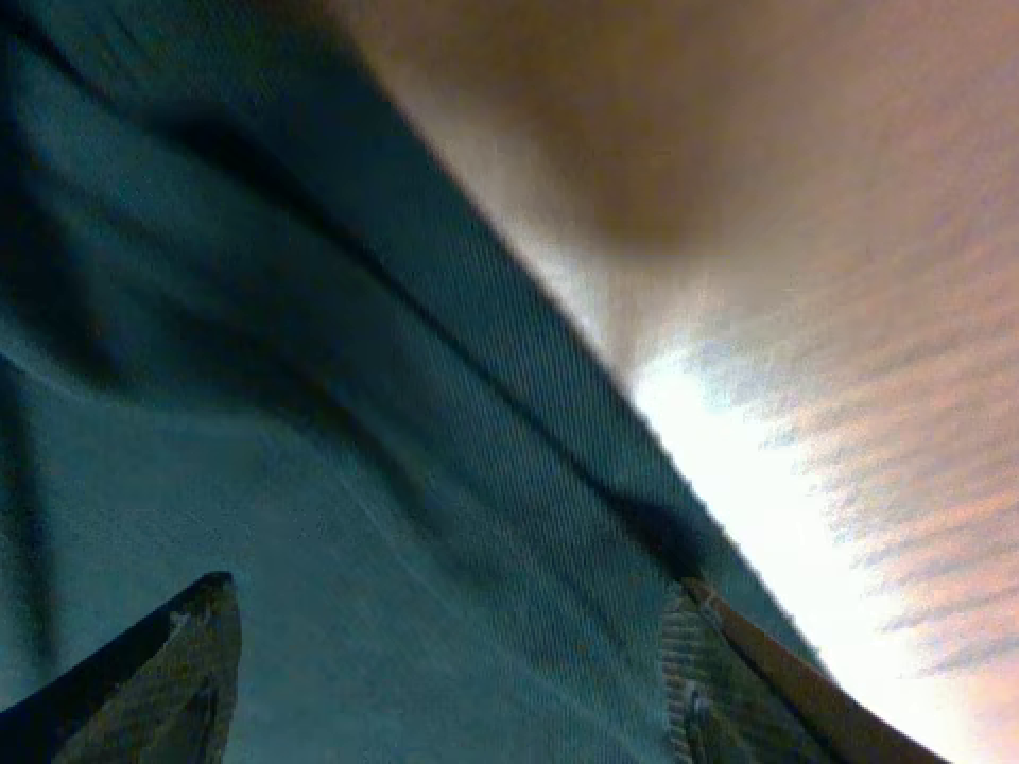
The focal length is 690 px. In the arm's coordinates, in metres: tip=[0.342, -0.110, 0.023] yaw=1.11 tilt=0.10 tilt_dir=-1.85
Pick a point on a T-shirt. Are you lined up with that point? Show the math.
T-shirt: at (177, 349)
Where the gripper would land: (470, 486)
Error right in the picture ≈ -0.052 m
Error up in the picture ≈ 0.026 m
Picture right, in the arm's axes = (cos(yaw), sin(yaw)) = (cos(1.11), sin(1.11)) = (0.445, 0.896)
Picture up, in the arm's axes = (-sin(yaw), cos(yaw)) = (-0.896, 0.445)
Move = error right × picture right + error up × picture up = -0.052 × (0.445, 0.896) + 0.026 × (-0.896, 0.445) = (-0.046, -0.035) m
Target = tip + move = (0.342, -0.110) + (-0.046, -0.035) = (0.296, -0.145) m
Length of the move = √((-0.046)² + (-0.035)²) = 0.058 m
Lined up (within 0.02 m)? 0.058 ≥ 0.02, so no
